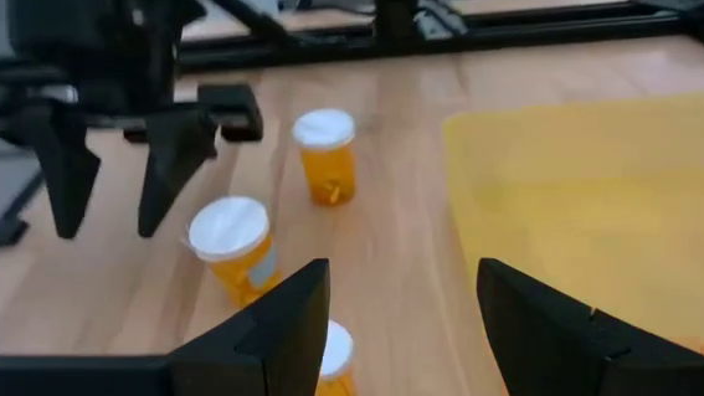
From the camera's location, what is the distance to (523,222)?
299mm

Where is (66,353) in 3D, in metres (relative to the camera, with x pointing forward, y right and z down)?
(0.258, -0.182, 0.099)

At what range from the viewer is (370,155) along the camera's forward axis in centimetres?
37.5

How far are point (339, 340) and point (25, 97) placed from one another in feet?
0.825

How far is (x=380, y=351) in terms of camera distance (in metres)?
0.239

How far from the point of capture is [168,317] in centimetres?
27.0

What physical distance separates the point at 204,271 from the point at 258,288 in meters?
0.065

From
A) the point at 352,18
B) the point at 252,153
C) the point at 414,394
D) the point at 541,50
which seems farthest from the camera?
the point at 352,18

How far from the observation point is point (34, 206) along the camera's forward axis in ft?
1.197

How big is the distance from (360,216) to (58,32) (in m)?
0.216

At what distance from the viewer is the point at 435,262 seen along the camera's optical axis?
0.924 feet

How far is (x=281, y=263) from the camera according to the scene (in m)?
0.294

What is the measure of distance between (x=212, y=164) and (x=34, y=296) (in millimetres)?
170

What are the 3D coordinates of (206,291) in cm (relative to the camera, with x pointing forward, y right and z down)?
(28.3, -10.2, 6.5)

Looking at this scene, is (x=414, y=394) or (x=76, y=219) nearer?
(x=414, y=394)

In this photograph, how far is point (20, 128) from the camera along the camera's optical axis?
25.3 cm

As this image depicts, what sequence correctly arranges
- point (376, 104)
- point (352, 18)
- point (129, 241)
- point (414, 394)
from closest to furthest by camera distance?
point (414, 394) < point (129, 241) < point (376, 104) < point (352, 18)

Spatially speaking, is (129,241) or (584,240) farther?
(129,241)

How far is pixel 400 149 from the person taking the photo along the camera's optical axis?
1.237 feet

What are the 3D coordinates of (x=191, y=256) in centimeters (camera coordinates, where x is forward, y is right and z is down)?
(30.7, -12.1, 4.4)

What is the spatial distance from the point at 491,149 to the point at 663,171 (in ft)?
0.496

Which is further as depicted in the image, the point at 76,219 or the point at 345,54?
the point at 345,54

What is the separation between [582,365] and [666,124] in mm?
322
